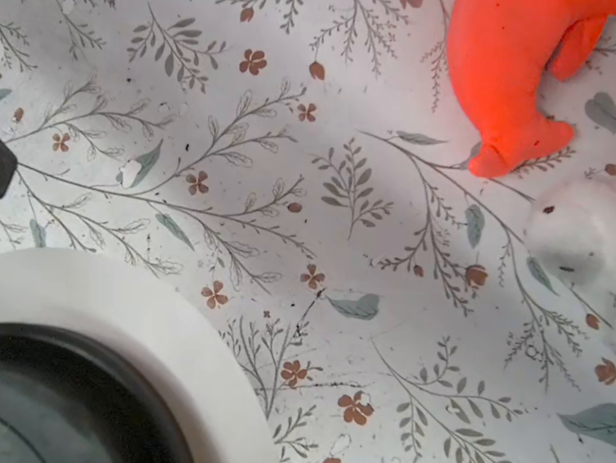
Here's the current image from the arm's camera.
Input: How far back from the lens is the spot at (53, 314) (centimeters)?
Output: Maybe 12.0 centimetres.
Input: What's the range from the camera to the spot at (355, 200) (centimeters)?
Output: Roughly 32.1 centimetres.
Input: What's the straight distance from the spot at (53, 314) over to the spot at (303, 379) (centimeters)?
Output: I get 19.0 centimetres.
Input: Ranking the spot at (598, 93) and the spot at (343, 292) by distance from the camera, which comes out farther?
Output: The spot at (598, 93) is the more distant one.
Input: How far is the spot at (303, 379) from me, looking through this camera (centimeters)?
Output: About 29.2 centimetres from the camera.
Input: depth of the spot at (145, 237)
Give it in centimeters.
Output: Around 30.4 centimetres.
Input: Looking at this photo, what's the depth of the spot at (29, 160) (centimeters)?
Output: Roughly 31.2 centimetres.
